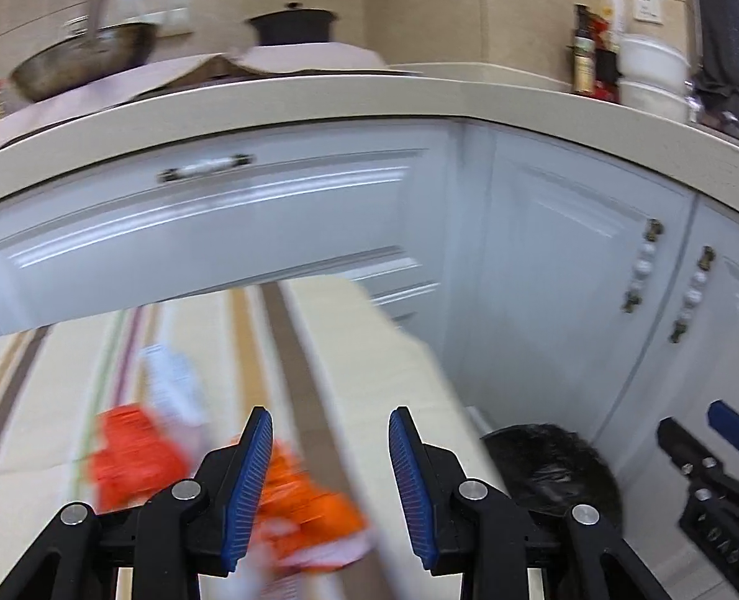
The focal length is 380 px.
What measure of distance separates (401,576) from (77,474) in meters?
0.219

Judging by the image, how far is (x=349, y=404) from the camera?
25.9cm

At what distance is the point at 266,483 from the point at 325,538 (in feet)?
0.133

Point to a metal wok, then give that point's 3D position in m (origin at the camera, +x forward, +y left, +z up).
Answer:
[89,57], at (0.401, 0.435, 0.409)

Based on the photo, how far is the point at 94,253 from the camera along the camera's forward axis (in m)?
0.410

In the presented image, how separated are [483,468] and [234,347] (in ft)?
0.722

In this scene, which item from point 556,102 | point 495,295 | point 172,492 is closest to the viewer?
point 172,492

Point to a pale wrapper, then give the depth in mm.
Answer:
(172, 376), 242 mm

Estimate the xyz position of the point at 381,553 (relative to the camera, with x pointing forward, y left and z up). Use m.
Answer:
(0.166, -0.009, -0.129)

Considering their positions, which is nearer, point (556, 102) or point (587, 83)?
point (556, 102)

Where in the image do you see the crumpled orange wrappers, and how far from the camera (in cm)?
[132, 463], 16.0 cm

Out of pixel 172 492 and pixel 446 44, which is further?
pixel 446 44

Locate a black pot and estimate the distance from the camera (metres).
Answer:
[294,23], 0.592 metres

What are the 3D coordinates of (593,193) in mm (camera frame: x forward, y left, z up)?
(418, -288, 139)

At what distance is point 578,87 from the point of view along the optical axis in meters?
0.636

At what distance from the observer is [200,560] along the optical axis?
58 mm

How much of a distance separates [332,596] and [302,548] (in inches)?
1.21

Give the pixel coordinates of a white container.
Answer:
(648, 72)

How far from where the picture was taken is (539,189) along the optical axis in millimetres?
500

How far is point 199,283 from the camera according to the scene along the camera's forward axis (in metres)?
0.509

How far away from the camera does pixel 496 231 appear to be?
61.0cm

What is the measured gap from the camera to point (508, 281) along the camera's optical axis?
2.015ft
